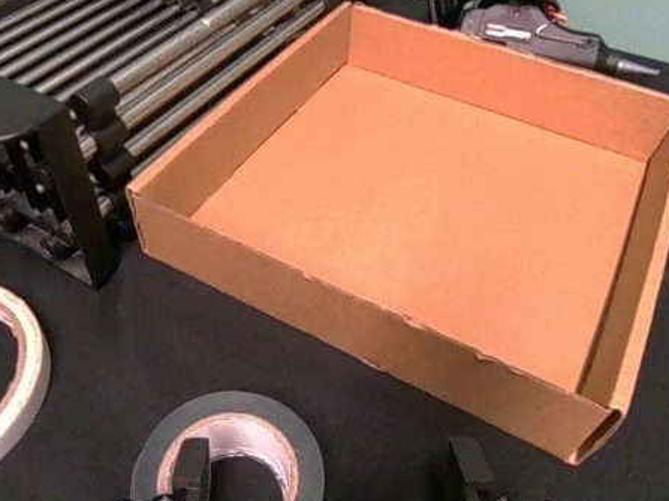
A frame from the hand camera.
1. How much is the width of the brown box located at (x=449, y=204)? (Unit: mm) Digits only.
202
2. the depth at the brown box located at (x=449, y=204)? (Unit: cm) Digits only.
29.7
